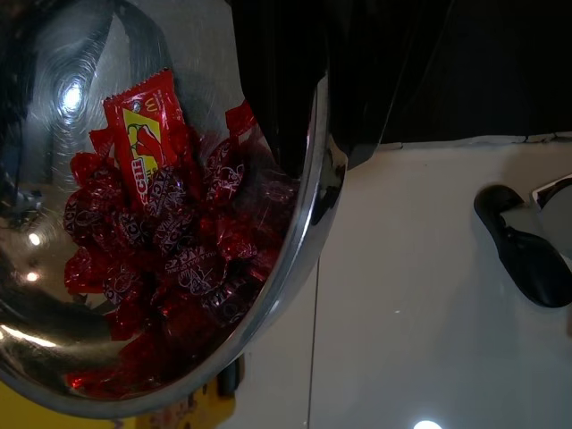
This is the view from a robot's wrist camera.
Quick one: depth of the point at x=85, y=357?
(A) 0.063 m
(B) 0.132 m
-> B
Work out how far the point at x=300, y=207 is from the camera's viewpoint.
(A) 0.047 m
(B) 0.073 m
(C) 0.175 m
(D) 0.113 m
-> B
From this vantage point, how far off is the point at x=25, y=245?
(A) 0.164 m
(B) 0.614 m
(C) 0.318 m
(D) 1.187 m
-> A
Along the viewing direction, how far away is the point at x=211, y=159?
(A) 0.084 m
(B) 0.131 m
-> B
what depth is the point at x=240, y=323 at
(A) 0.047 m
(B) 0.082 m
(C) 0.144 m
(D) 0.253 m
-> B
